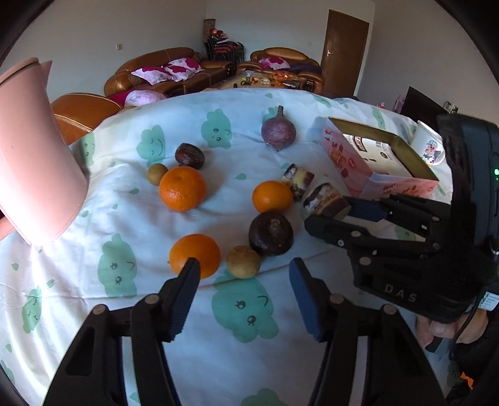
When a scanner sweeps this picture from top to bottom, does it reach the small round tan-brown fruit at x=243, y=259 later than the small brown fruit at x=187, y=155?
yes

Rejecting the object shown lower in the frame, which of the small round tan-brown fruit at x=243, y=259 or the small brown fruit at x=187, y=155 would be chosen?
the small brown fruit

